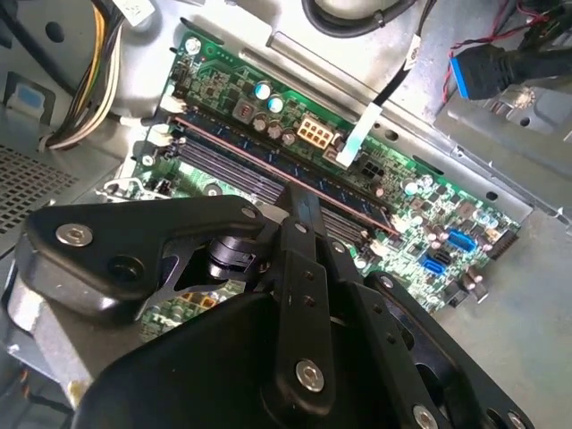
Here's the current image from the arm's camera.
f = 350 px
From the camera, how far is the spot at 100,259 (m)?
0.068 meters
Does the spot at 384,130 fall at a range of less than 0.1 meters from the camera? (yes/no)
No
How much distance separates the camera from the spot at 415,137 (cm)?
22.1 centimeters
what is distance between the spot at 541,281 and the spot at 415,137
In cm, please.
11.7 centimeters
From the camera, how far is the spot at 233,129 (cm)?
19.8 centimeters
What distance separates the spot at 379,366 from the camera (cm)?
7.2 centimeters
